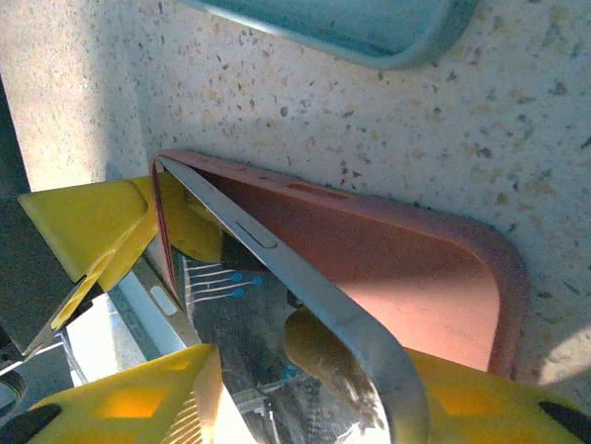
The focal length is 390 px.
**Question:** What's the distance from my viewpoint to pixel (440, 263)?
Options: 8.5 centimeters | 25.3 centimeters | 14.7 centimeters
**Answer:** 8.5 centimeters

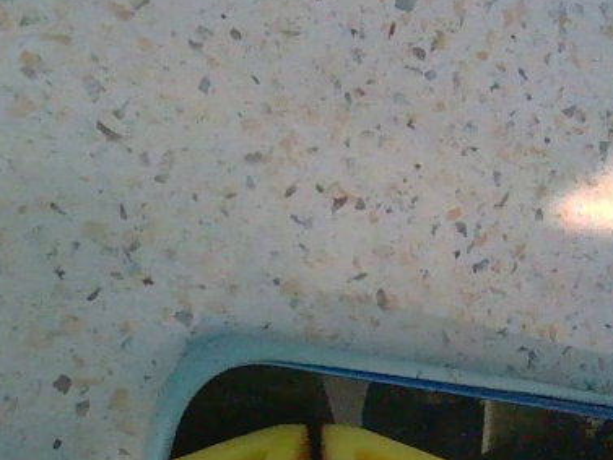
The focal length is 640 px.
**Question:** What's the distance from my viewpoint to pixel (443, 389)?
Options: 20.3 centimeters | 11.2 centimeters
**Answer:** 11.2 centimeters

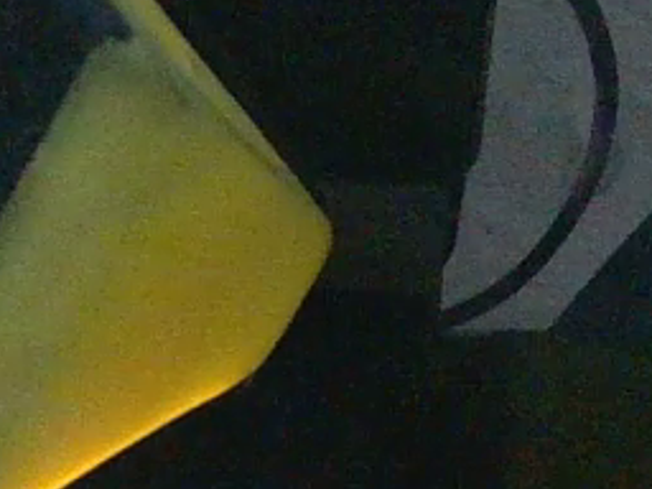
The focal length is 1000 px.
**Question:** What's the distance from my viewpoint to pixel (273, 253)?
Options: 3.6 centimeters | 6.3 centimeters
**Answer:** 6.3 centimeters

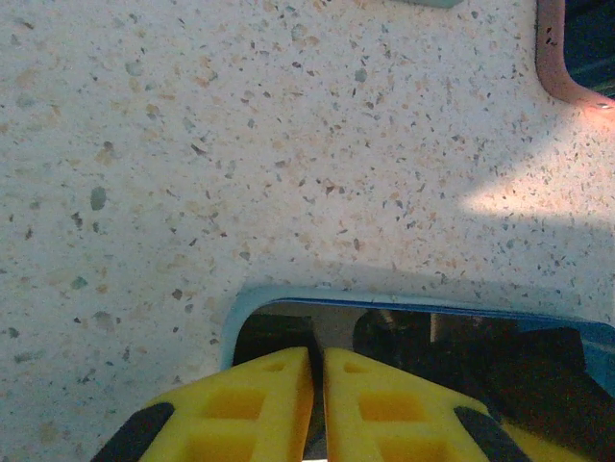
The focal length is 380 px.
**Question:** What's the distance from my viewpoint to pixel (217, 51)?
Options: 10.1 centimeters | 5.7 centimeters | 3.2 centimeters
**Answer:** 10.1 centimeters

